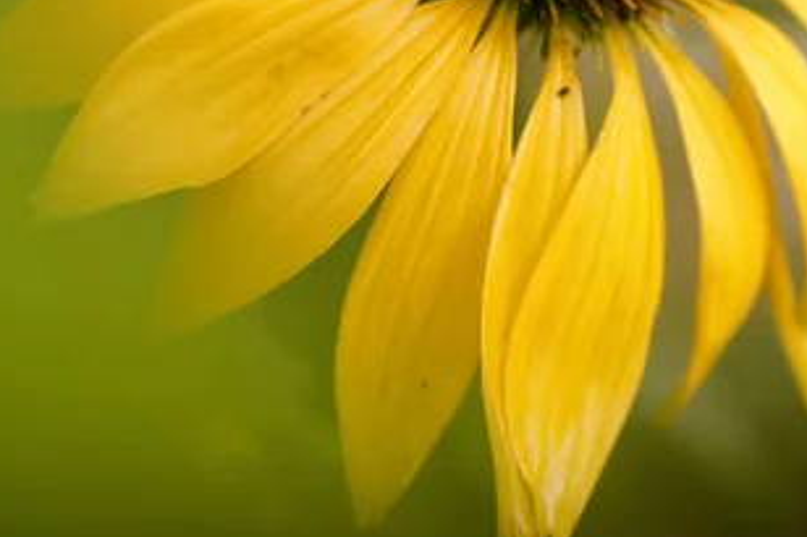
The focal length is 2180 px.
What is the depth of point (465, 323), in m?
0.153
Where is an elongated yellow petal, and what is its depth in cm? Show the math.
Location: (588, 315)
Edges: (546, 530), (619, 32)
Apparent size = √((619 − 546)² + (530 − 32)²) = 503 px
Physical size ≈ 3.6 cm
Distance from the camera = focal length × physical size / apparent size = 2180 × 3.6 / 503 = 15.6 cm
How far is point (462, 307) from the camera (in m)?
0.154
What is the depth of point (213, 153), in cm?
14.6
